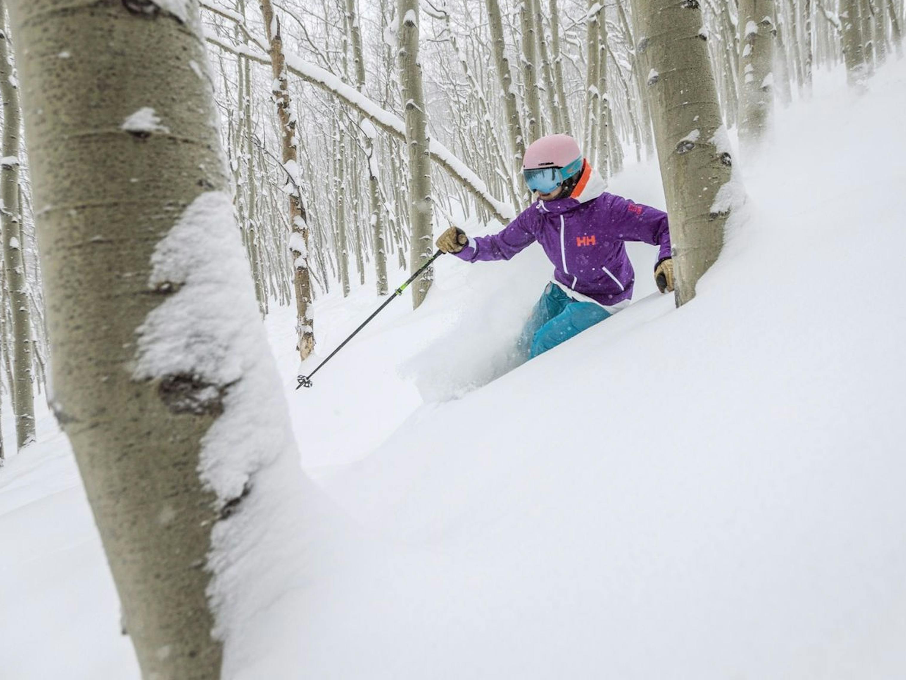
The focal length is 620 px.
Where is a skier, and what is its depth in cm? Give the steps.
Position in the image: (572, 242)
Opposite edges: (537, 139), (599, 322)
Apparent size = sqrt((599 - 537)^2 + (322 - 139)^2) = 193 px
True size: about 86.7 cm
Distance = focal length * true size / apparent size = 620 * 86.7 / 193 = 278.5 cm
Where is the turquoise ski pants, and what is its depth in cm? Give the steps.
Position in the image: (558, 320)
Opposite edges: (520, 341), (596, 302)
Apparent size = sqrt((596 - 520)^2 + (341 - 302)^2) = 85 px
True size: about 38.3 cm
Distance = focal length * true size / apparent size = 620 * 38.3 / 85 = 279.4 cm
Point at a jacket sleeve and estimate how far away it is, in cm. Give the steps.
Position in the image: (502, 241)
Opposite edges: (460, 259), (534, 223)
Apparent size = sqrt((534 - 460)^2 + (259 - 223)^2) = 82 px
True size: about 40.6 cm
Distance = focal length * true size / apparent size = 620 * 40.6 / 82 = 307.0 cm
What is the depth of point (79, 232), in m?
1.09
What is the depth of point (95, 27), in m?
1.09
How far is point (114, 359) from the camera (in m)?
1.10
